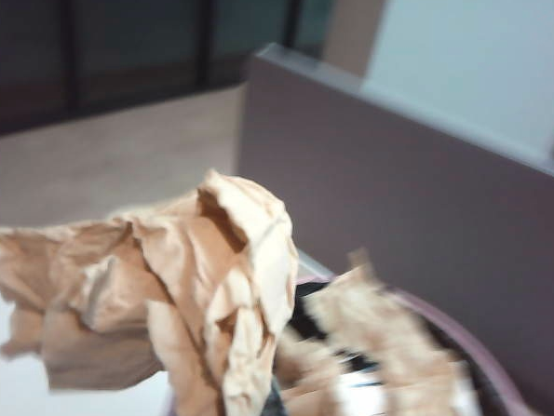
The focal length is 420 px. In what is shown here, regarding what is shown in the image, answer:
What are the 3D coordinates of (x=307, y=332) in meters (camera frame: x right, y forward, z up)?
(0.026, 0.354, -0.105)

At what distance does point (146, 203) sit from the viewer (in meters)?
2.232

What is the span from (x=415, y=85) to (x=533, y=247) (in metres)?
1.454

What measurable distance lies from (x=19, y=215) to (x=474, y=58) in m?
2.139

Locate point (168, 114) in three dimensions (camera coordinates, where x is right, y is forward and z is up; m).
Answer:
(-0.818, 3.219, 0.707)

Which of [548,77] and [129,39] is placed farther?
[129,39]

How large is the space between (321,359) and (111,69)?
312.2cm

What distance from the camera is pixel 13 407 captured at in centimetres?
52.2

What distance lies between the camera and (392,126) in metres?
0.570

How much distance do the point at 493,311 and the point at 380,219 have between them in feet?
0.640

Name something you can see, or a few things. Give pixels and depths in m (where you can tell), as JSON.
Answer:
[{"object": "held wad", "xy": [164, 300]}, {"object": "trash can", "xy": [470, 361], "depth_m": 0.338}]

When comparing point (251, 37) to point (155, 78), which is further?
point (251, 37)

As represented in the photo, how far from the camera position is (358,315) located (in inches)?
13.66

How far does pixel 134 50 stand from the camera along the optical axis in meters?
3.046

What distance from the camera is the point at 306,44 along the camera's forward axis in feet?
14.012

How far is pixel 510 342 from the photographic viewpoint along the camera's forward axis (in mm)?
558

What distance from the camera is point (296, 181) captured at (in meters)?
0.726

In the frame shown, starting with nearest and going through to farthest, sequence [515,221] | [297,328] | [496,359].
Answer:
[297,328]
[515,221]
[496,359]
